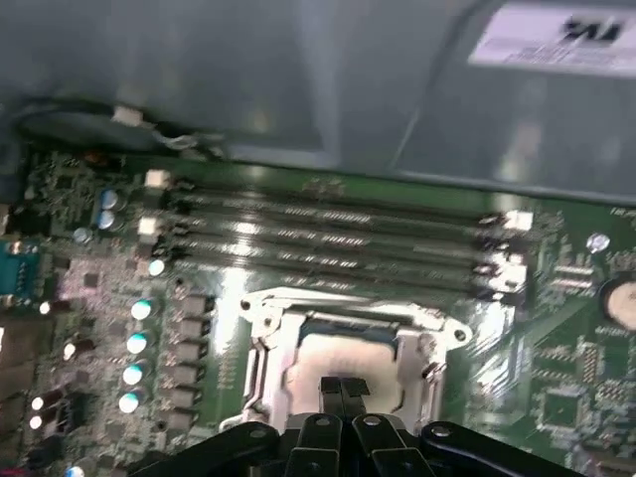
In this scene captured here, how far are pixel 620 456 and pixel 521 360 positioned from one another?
0.056 metres

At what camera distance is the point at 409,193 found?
0.567ft

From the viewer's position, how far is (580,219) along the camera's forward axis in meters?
0.168

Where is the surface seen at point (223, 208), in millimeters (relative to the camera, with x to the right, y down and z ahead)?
(-42, -16, 180)

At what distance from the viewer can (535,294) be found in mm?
169

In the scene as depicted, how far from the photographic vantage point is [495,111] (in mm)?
94

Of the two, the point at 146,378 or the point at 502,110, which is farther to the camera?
the point at 146,378

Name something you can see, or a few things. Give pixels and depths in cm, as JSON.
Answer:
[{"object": "cpu", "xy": [343, 356], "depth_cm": 16.7}]

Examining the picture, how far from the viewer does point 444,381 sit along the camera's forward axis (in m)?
0.168

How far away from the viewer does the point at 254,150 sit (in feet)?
0.570

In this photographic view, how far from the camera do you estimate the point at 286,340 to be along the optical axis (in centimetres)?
17.0

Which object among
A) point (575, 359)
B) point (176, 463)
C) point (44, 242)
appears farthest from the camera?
point (44, 242)

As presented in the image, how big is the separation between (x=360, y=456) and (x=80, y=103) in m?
0.137

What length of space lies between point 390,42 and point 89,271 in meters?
0.174

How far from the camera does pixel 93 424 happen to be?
18.3 cm

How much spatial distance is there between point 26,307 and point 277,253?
123 mm

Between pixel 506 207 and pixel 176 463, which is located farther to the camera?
pixel 506 207

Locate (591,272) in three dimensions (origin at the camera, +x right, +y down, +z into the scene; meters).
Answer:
(0.118, 0.012, 0.167)
